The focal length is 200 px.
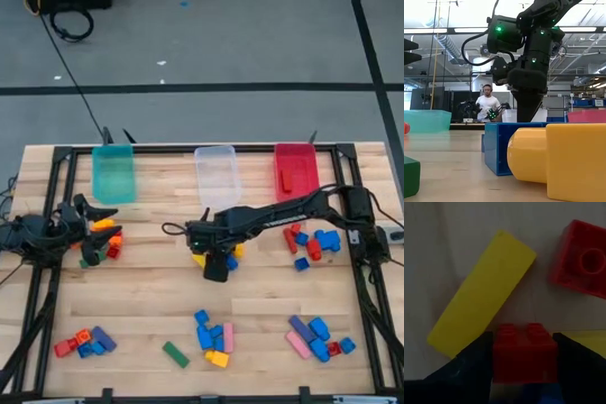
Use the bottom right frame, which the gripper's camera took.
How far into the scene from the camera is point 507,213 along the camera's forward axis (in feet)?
0.35

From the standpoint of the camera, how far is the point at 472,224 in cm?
11.0

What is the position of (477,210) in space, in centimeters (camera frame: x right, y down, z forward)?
(-1.5, -5.1, 10.9)

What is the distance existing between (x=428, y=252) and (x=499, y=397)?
0.10 meters

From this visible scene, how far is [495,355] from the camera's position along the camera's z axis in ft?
0.28

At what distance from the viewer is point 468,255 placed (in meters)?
0.11

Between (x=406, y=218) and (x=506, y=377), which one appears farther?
(x=406, y=218)

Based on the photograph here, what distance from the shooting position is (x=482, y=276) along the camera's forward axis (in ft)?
0.32

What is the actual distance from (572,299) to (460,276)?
66 mm

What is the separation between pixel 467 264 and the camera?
0.11 meters

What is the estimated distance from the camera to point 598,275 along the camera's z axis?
0.301 feet

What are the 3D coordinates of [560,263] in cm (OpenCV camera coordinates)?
(2.6, -1.8, 9.1)

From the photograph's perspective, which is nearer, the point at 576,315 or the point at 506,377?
the point at 506,377

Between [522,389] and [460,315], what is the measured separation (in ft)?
0.20

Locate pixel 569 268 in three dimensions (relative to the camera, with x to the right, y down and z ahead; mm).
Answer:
(31, -16, 95)

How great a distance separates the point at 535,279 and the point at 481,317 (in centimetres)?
3.8

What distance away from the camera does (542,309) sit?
114 millimetres

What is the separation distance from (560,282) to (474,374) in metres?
0.06

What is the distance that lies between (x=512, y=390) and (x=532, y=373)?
0.04m

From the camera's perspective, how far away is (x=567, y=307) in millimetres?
114

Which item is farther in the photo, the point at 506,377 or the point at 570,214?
the point at 570,214
